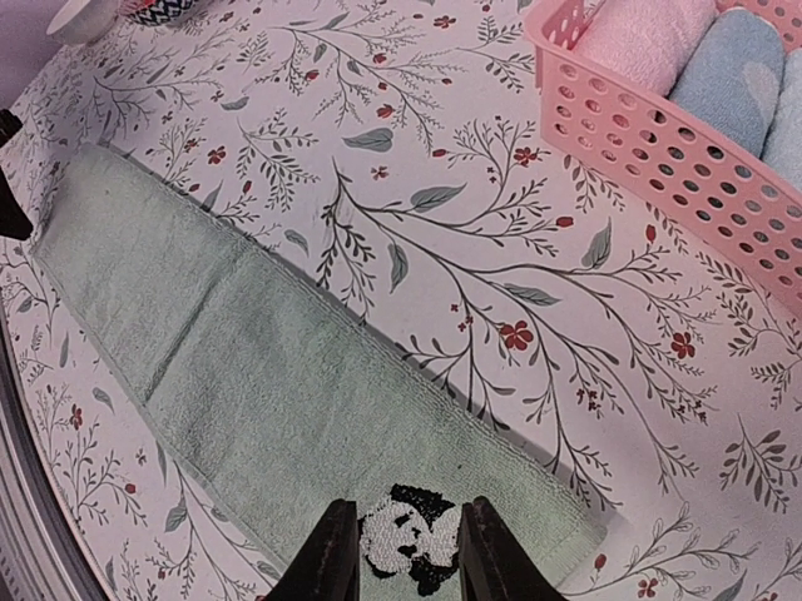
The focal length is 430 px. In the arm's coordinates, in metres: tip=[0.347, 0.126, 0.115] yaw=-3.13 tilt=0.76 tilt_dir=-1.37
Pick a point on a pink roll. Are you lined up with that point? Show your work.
Pink roll: at (633, 35)
Spot straight below the gripper: (449, 470)
Offset right in the picture: about 0.118 m
Offset up in the picture: about 0.202 m
Picture right, in the arm's axes = (cos(yaw), sin(yaw)) = (cos(-3.13), sin(-3.13)) = (-1.000, -0.012)
Picture up, in the arm's axes = (-sin(yaw), cos(yaw)) = (0.012, -1.000)
Move = offset right * picture right + offset up * picture up = 0.118 * (-1.000, -0.012) + 0.202 * (0.012, -1.000) = (-0.116, -0.203) m
New position = tip + move = (0.347, 0.126) + (-0.116, -0.203) = (0.231, -0.077) m
Distance to move = sqrt((-0.116)^2 + (-0.203)^2) = 0.234 m
Lined up (within 0.02 m)? 0.234 >= 0.02, so no
